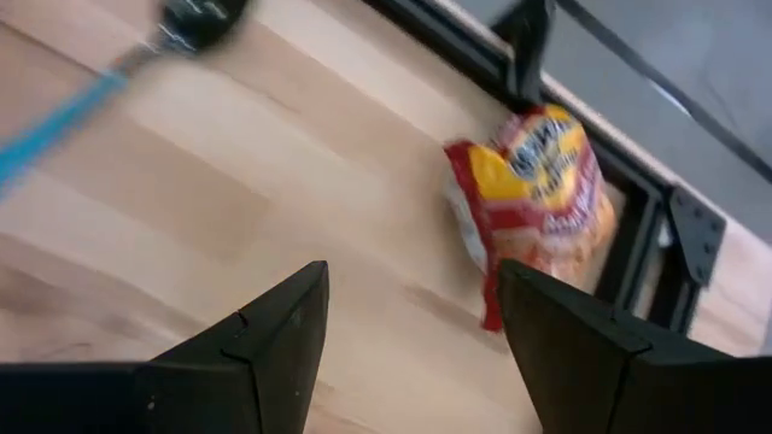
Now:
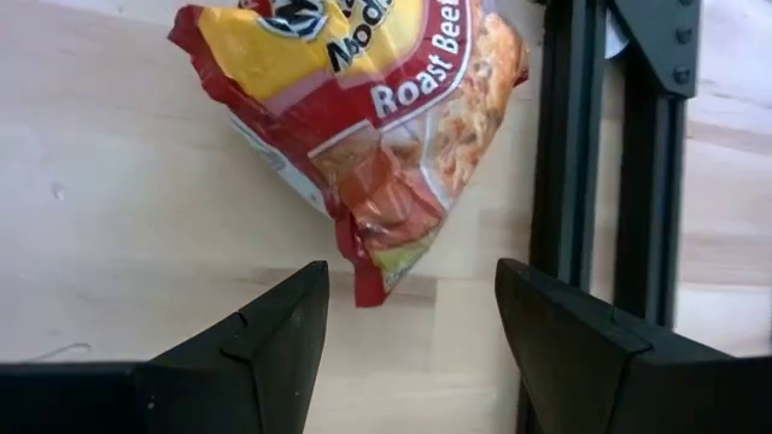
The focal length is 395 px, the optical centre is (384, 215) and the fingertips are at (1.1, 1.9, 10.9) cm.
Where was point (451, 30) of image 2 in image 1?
[585, 199]
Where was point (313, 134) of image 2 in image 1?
[503, 225]
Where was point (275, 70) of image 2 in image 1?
[502, 188]
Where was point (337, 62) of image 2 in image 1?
[535, 195]
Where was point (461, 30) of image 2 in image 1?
[589, 201]
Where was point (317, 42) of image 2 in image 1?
[530, 183]
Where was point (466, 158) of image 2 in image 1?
[574, 270]
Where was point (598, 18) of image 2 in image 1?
[658, 220]
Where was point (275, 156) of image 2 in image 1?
[471, 228]
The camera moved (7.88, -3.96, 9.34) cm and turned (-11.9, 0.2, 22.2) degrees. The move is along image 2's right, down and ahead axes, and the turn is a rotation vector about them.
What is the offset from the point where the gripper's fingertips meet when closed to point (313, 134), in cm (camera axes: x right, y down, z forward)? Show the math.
In image 1: (503, 225)
Lens distortion: small
With the camera's turn undone = (503, 225) rotated by (11.9, -0.2, -22.2) degrees = (484, 97)
Shift in x = 484 - 313 = 171 px
Pixels from centre = 484 - 384 = 100 px
Depth = (focal length * move right - pixels from centre * move ahead) / shift = (395 * 7.88 - 100 * 9.34) / 171 = (3112.6 - 934) / 171 = 2178.6 / 171 = 12.7 cm
Right of the camera = (x - centre x) * depth / focal length = (313 - 384) * 12.7 / 395 = -2.3 cm
Down from the camera = (y - centre y) * depth / focal length = (134 - 215) * 12.7 / 395 = -2.6 cm
Offset = (right, down, depth) - fingertips = (-2.3, -2.6, 12.7) - (1.1, 1.9, 10.9) = (-3.4, -4.5, 1.8) cm
Between the fingers? no
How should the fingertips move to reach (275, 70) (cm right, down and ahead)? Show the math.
In image 1: (502, 188)
Lens distortion: small
With the camera's turn undone = (502, 188) rotated by (11.9, -0.2, -22.2) degrees = (470, 60)
Shift in x = 470 - 275 = 195 px
Pixels from centre = 470 - 384 = 86 px
Depth = (focal length * move right - pixels from centre * move ahead) / shift = (395 * 7.88 - 86 * 9.34) / 195 = (3112.6 - 803.24) / 195 = 2309.36 / 195 = 11.8 cm
Right of the camera = (x - centre x) * depth / focal length = (275 - 384) * 11.8 / 395 = -3.3 cm
Down from the camera = (y - centre y) * depth / focal length = (70 - 215) * 11.8 / 395 = -4.3 cm
Offset = (right, down, depth) - fingertips = (-3.3, -4.3, 11.8) - (1.1, 1.9, 10.9) = (-4.4, -6.2, 0.9) cm
Between the fingers? no
